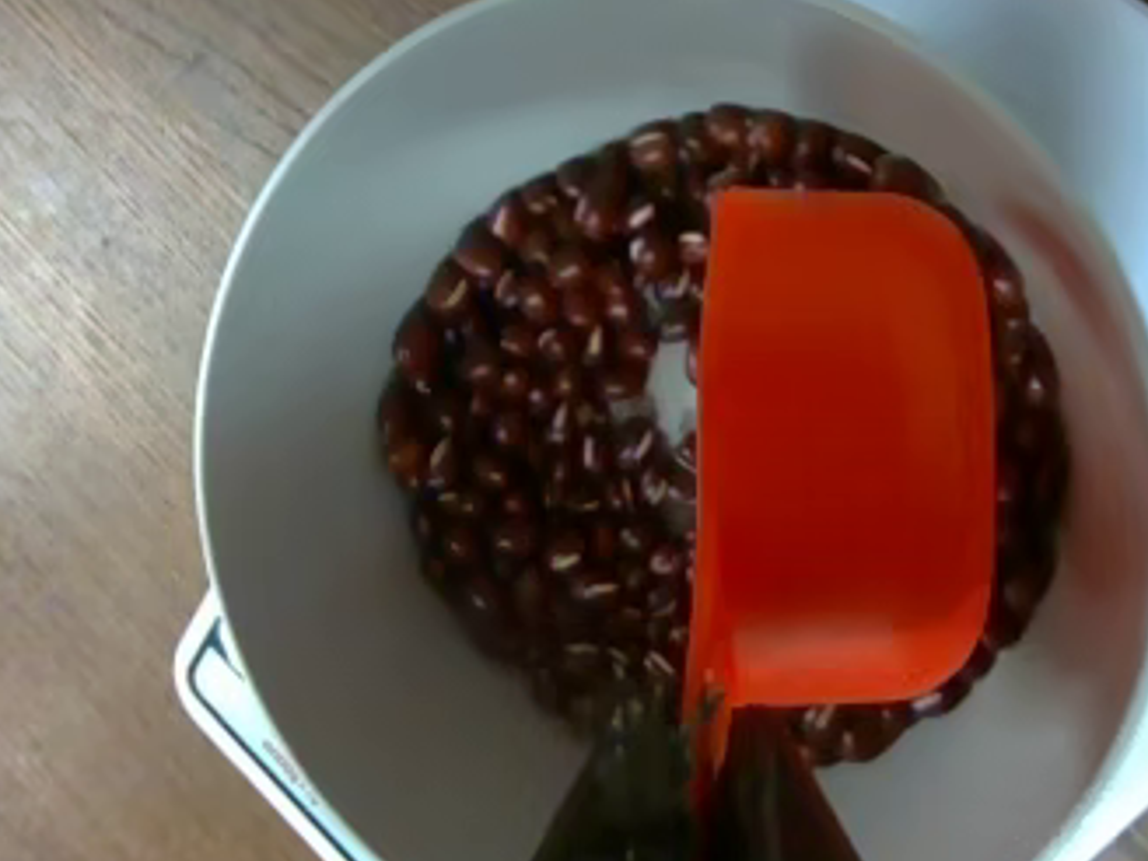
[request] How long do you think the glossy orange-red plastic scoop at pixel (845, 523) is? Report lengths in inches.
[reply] Estimated 2.0 in.
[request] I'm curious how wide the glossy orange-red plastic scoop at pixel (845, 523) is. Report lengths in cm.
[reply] Around 2.9 cm, I'd say.
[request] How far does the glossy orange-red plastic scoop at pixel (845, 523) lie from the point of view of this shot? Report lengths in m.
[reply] Roughly 0.107 m from the viewpoint.
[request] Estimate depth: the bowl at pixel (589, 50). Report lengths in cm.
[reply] I'd estimate 14.0 cm.
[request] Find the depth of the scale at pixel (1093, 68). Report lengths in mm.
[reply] The depth is 153 mm.
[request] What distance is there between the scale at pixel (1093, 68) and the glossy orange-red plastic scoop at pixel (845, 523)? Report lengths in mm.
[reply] Roughly 81 mm in a straight line.
